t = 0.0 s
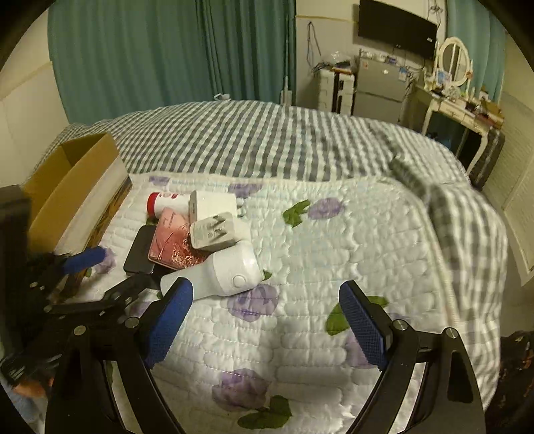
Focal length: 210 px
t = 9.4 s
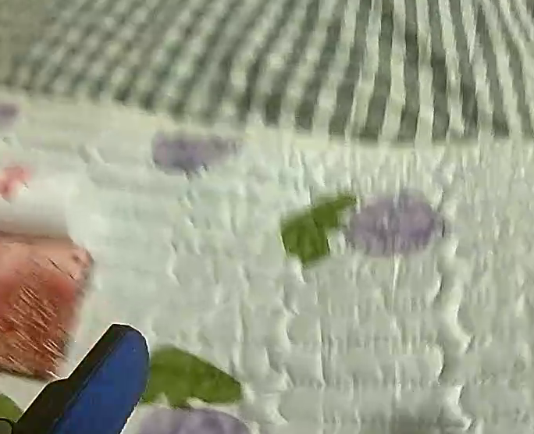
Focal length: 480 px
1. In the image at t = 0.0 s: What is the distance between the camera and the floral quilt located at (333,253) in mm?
The camera is 179 millimetres from the floral quilt located at (333,253).
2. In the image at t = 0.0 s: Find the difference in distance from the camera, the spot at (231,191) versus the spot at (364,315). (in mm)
By about 193 millimetres.
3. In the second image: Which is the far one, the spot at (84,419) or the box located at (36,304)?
The box located at (36,304) sits farther back.
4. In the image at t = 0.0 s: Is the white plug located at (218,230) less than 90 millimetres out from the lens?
No.
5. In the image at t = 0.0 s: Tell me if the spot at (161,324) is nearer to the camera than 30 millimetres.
No.
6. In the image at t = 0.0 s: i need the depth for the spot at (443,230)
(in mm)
Maybe 128 millimetres.
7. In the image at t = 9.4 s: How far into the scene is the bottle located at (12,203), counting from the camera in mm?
216 millimetres or so.
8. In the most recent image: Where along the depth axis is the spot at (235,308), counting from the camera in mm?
Approximately 199 millimetres.
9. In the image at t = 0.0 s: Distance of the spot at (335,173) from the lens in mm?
Maybe 270 millimetres.
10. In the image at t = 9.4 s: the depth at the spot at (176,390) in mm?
Maybe 181 millimetres.
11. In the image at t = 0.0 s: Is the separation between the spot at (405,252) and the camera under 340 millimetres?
Yes.
